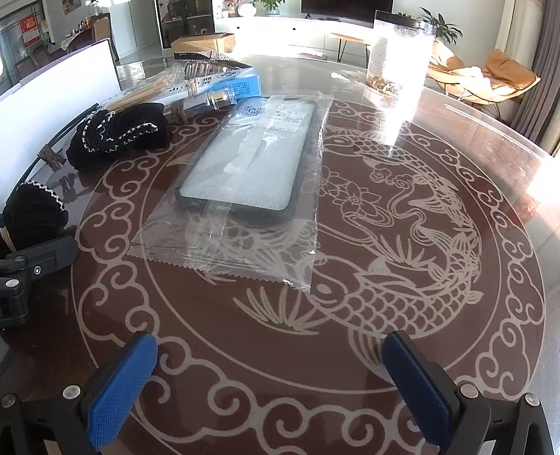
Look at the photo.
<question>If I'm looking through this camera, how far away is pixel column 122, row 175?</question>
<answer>Estimated at 18.5 centimetres.</answer>
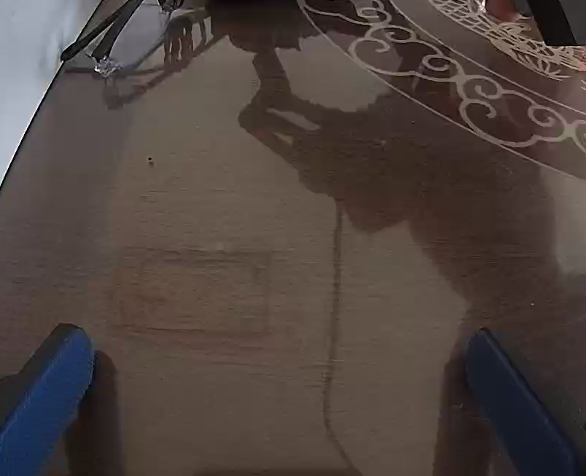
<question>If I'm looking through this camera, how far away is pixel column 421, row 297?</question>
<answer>Estimated at 12.7 centimetres.</answer>
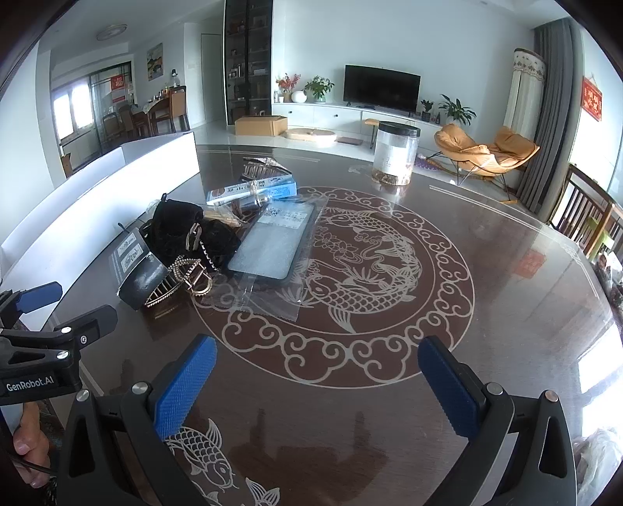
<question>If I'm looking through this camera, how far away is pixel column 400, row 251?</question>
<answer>Estimated at 30.7 centimetres.</answer>
